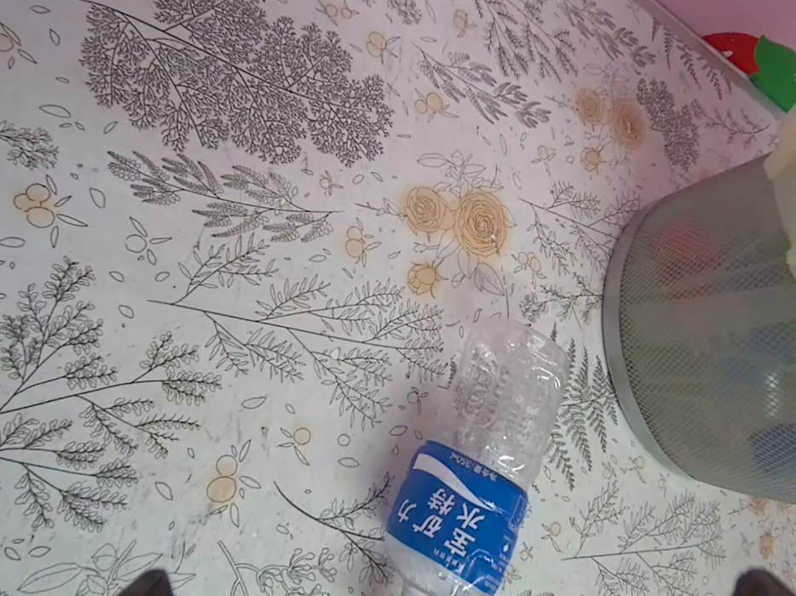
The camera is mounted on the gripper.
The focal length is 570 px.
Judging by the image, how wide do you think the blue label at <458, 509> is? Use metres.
0.054 meters wide.

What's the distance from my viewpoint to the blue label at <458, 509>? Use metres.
Estimated at 0.243 meters.

